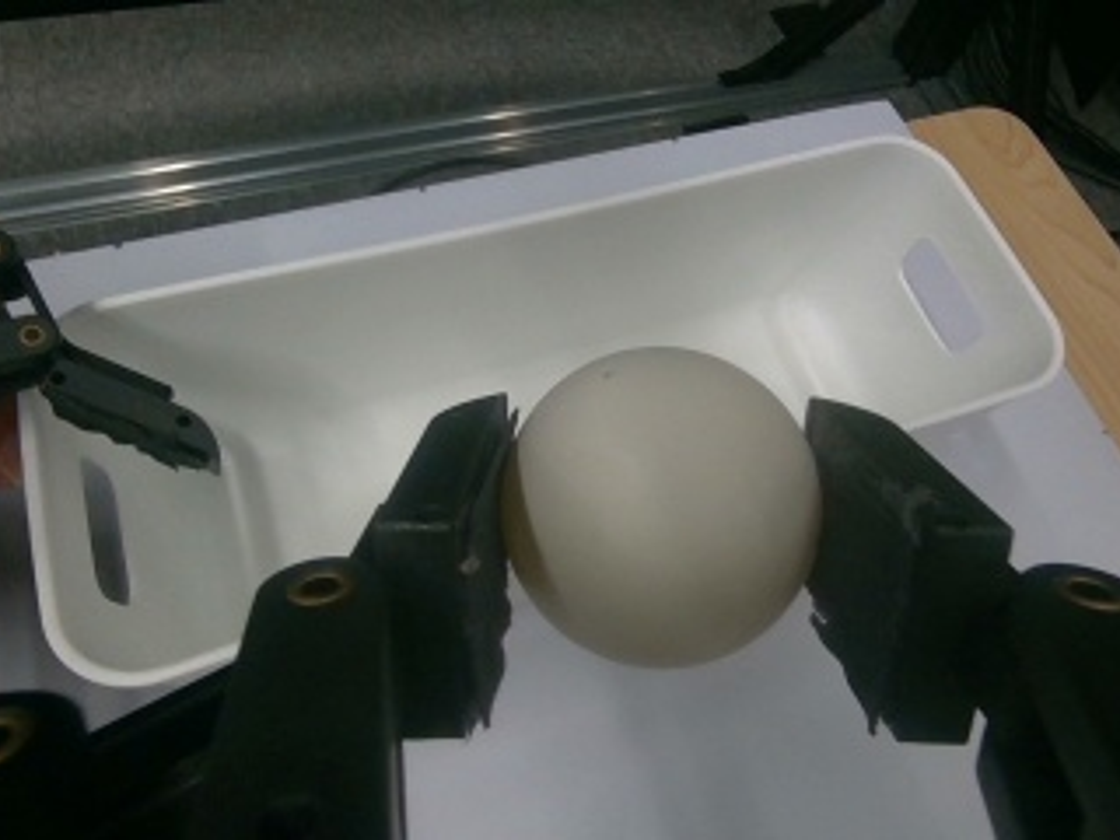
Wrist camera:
<question>For my lab report, what is the width of the white ball at [659, 477]?
(A) 3.7 centimeters (B) 2.0 centimeters</question>
<answer>(A) 3.7 centimeters</answer>
<question>camera to the white ball at [659, 477] distance pls
(A) 0.9 centimeters (B) 8.4 centimeters (C) 1.8 centimeters (D) 3.9 centimeters</question>
<answer>(B) 8.4 centimeters</answer>
